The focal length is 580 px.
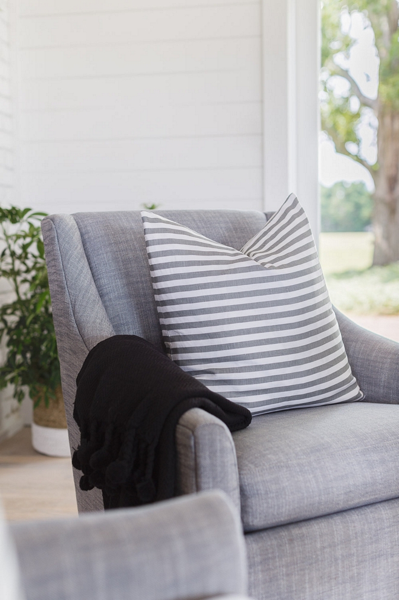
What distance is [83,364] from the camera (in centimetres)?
114

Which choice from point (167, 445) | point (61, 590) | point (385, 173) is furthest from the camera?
point (385, 173)

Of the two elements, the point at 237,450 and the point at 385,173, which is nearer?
the point at 237,450

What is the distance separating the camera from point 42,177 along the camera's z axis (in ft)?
8.70

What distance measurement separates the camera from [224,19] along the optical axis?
247 centimetres

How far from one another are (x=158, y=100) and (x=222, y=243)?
126 centimetres

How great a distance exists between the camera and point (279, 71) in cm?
246

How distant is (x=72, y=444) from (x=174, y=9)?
6.54 feet

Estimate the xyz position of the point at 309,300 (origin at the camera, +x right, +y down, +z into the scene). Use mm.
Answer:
(241, 0, 1271)

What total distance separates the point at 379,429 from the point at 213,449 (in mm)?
385

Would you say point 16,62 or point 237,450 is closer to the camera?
point 237,450

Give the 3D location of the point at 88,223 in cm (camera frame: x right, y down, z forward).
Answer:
(-27, -19, 143)

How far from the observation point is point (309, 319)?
1258 mm

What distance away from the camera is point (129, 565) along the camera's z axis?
1.42 feet

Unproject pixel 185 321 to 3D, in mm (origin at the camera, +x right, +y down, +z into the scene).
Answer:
(-29, 44, 1216)

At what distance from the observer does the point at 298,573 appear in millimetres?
971

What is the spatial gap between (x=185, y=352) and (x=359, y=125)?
67.2 inches

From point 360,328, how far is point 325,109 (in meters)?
1.42

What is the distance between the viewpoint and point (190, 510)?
1.58ft

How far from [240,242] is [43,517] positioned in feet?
3.43

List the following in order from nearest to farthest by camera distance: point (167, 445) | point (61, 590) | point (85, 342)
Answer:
point (61, 590), point (167, 445), point (85, 342)

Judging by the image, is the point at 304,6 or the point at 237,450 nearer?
the point at 237,450

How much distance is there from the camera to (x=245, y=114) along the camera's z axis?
2.52 metres
